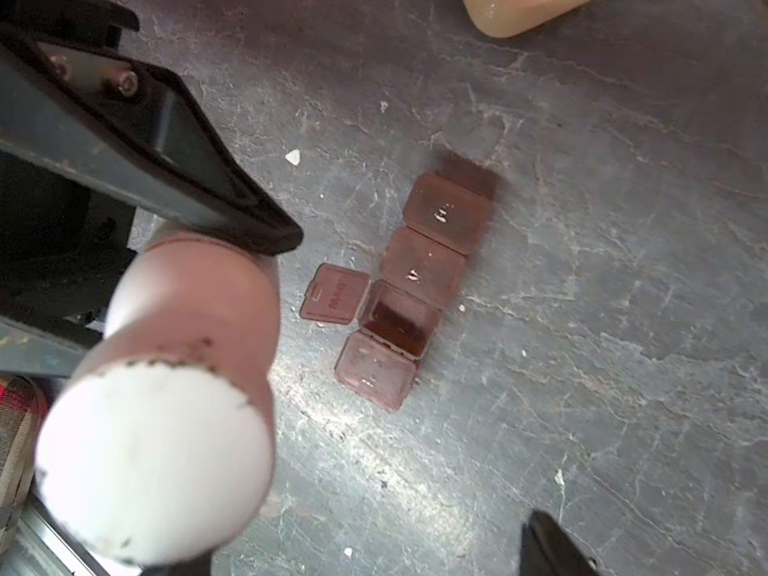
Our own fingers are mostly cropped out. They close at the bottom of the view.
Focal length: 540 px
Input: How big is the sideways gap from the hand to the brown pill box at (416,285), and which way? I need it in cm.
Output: right: 3.3
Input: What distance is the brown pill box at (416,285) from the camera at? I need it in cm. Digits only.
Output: 27.4
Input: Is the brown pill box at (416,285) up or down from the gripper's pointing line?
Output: down
